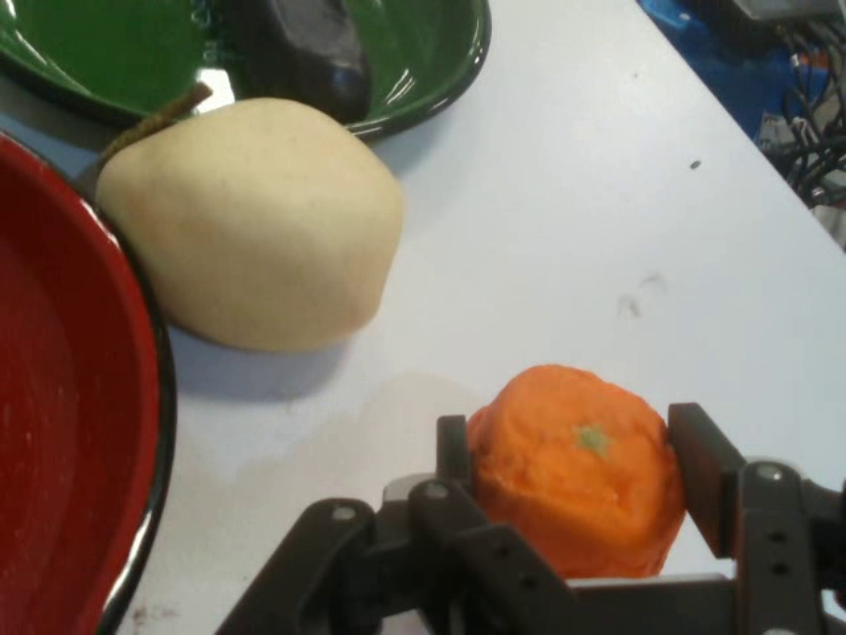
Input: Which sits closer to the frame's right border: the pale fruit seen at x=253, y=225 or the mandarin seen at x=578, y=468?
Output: the mandarin
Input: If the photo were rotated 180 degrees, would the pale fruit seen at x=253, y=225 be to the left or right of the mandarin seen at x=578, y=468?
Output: right
